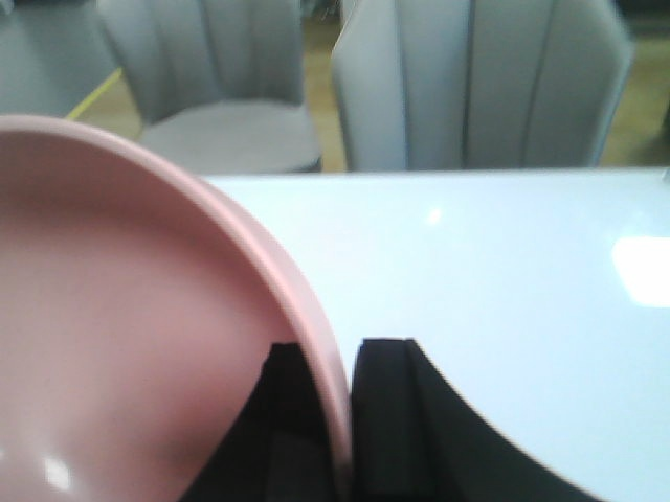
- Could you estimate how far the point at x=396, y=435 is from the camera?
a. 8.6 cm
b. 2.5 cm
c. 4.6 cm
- a.
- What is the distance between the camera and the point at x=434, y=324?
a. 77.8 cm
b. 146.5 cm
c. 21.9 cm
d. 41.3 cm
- d.
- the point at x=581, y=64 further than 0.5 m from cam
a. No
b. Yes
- b.
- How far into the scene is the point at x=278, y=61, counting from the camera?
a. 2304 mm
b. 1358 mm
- b.
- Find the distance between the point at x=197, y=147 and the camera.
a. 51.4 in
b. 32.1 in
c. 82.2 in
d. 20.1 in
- a.
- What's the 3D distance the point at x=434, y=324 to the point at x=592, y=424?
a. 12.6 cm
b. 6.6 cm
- a.
